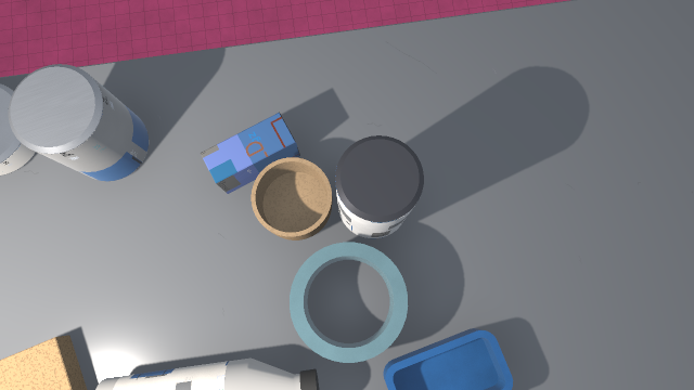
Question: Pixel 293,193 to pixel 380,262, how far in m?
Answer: 0.113 m.

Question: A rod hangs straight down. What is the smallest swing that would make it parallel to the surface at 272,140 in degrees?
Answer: 90 deg.

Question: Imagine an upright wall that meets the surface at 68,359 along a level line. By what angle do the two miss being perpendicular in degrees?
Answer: 90 deg.

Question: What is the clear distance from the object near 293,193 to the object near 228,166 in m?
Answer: 0.005 m.

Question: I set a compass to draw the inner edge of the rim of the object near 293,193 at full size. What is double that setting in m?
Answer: 0.064 m.

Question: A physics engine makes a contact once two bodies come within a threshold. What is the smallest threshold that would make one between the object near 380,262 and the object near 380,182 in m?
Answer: 0.010 m.

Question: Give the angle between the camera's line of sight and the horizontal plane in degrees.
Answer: 79 deg.

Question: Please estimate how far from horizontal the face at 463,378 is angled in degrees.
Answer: 0 deg.

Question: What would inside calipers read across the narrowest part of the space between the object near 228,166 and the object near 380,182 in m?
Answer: 0.051 m.

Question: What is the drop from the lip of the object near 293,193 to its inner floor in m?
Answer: 0.037 m.

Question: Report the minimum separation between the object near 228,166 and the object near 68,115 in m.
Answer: 0.065 m.

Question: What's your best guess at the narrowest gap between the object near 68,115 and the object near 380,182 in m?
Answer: 0.190 m.

